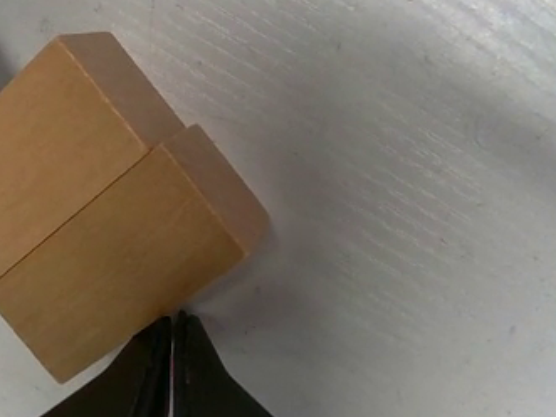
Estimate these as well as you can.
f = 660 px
What's the depth of the surface at column 93, row 2 in this frame? I need it in inches. Round it. Write numbers in words.

Five inches

For the log: distance between the surface at column 93, row 2 and the surface at column 425, row 143? I need it in inches. Round it. Write numbers in words.

Three inches

What's the camera's distance to the surface at column 365, row 358? I need it in inches. Round it. Write numbers in words.

Six inches

I want to know how far the surface at column 79, row 335 is from the camera. I need it in inches. Round it. Write numbers in words.

Five inches

Is the gap between the camera and the surface at column 96, row 197 smaller than 6.1 inches? Reply YES or NO.

YES

Can you see whether the surface at column 298, row 401 or the surface at column 150, row 402 is farther from the camera?

The surface at column 298, row 401

what depth is the surface at column 425, row 143 at
I need it in inches. Round it. Write numbers in words.

Five inches

